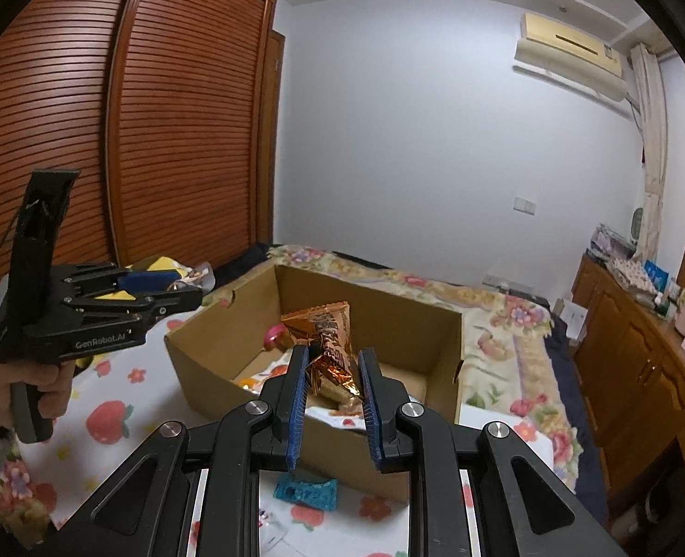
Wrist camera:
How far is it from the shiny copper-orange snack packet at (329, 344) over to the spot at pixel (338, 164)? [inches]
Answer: 82.9 inches
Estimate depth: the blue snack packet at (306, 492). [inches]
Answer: 8.9 inches
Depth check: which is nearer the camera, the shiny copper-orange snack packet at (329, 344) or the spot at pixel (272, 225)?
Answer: The shiny copper-orange snack packet at (329, 344)
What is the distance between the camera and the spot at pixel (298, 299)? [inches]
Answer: 18.2 inches
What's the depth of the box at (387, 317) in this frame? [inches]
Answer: 16.3 inches
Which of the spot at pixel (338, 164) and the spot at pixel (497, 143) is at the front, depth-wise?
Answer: The spot at pixel (497, 143)
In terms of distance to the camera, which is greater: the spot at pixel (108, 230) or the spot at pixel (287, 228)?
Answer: The spot at pixel (287, 228)
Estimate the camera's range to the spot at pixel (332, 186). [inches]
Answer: 83.3 inches
